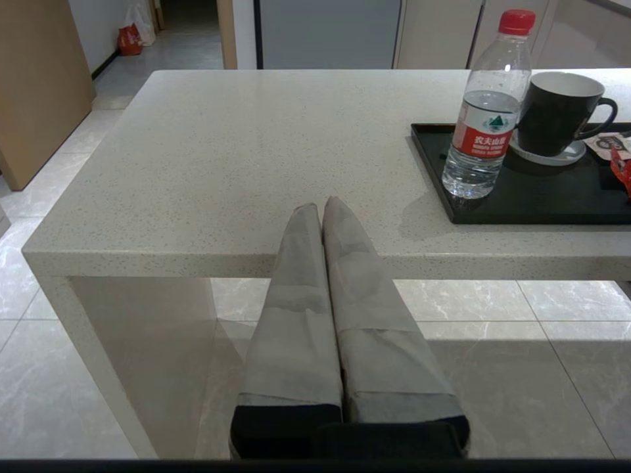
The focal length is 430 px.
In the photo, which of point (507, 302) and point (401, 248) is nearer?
point (401, 248)

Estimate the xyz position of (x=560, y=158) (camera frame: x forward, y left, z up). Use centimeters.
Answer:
(64.5, -35.0, 11.1)

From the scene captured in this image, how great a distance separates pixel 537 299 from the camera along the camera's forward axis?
5.238 ft

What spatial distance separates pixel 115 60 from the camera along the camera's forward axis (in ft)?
12.432

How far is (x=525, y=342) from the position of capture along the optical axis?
1460 mm

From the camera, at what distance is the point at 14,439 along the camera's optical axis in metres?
1.132

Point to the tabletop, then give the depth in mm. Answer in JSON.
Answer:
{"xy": [254, 151], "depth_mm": 652}

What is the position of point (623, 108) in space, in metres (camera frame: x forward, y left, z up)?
(0.811, -0.547, 0.228)

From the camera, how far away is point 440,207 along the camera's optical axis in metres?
0.555

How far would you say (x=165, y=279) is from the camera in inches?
34.01

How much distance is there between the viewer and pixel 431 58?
2.147 meters

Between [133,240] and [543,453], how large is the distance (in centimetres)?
121.2

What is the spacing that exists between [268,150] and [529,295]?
1314mm

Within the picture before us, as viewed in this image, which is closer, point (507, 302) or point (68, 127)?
point (507, 302)

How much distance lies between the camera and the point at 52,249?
456 mm

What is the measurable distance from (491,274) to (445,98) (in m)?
0.454

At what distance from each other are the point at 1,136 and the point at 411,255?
7.105 feet

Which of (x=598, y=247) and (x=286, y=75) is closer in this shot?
(x=598, y=247)
